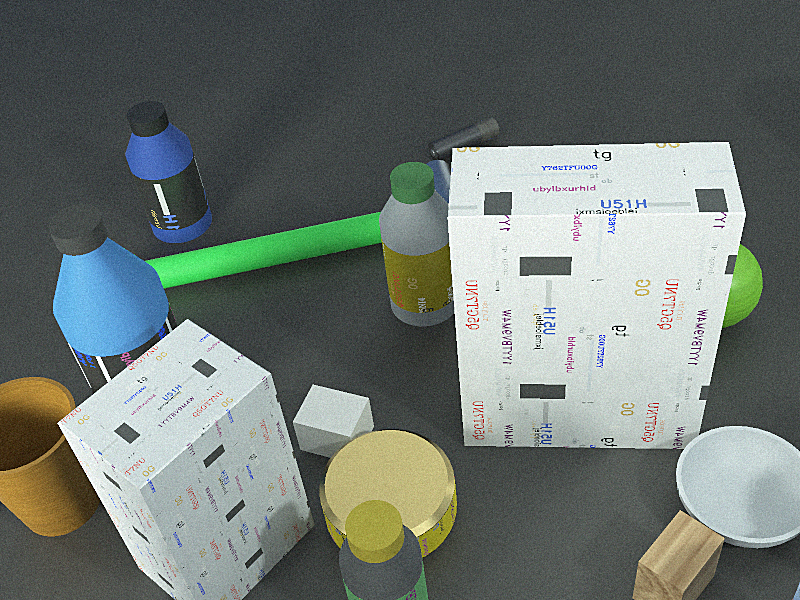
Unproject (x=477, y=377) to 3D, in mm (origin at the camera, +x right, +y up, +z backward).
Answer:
(48, -48, -617)

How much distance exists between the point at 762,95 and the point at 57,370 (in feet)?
2.164

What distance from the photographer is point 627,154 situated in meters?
0.545

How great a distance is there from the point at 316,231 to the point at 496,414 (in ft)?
0.788

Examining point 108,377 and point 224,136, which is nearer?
point 108,377

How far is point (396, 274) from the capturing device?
719 mm

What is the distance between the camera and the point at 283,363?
0.737 metres

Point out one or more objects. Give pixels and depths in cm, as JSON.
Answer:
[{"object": "battery", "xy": [464, 138], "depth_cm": 88.1}, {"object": "can", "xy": [394, 480], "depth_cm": 61.6}]

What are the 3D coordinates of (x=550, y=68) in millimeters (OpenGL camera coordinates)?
(147, 227, -971)

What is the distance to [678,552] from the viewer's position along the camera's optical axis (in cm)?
55.6

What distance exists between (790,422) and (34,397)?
19.56 inches

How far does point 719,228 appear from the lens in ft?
1.682

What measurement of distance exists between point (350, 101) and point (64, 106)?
294 millimetres

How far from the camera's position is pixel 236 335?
0.761 meters

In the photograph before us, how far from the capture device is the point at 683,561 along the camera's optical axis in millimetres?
552

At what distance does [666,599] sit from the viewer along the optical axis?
1.829ft

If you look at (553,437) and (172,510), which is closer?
(172,510)
